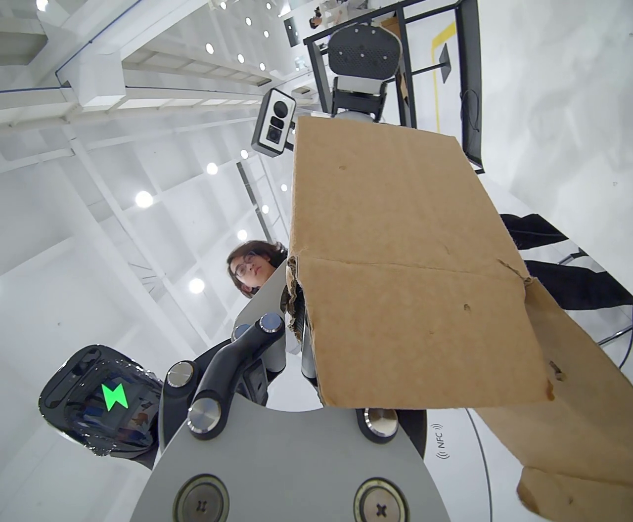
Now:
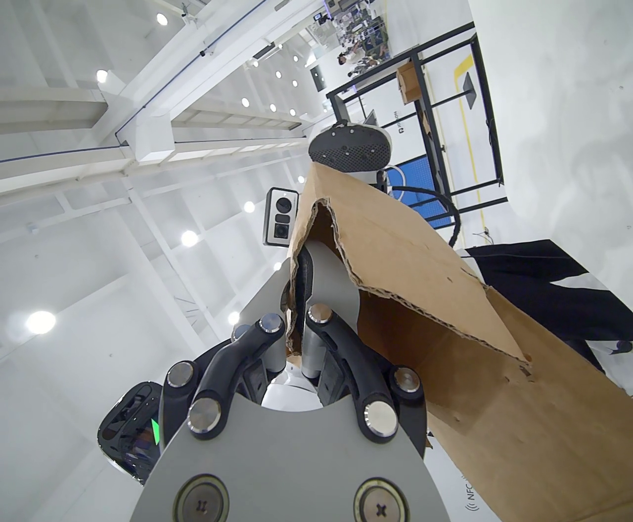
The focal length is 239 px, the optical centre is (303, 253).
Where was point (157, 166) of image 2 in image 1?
[104, 113]
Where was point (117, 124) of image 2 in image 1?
[58, 61]
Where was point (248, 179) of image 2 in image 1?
[211, 137]
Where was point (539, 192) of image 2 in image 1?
[522, 152]
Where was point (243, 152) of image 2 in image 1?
[205, 105]
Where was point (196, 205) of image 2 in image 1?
[150, 162]
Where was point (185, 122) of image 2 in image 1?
[138, 64]
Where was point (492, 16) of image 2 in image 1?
out of view
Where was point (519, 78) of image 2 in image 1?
[519, 26]
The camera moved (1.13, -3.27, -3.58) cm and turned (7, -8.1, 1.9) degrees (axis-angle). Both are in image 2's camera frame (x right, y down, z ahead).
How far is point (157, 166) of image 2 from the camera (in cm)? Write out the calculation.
In image 1: (104, 113)
Lens distortion: too large to triangulate
Estimated depth ~ 317.0 cm
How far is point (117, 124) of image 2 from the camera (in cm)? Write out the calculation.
In image 1: (58, 61)
Lens distortion: too large to triangulate
Estimated depth ~ 262.9 cm
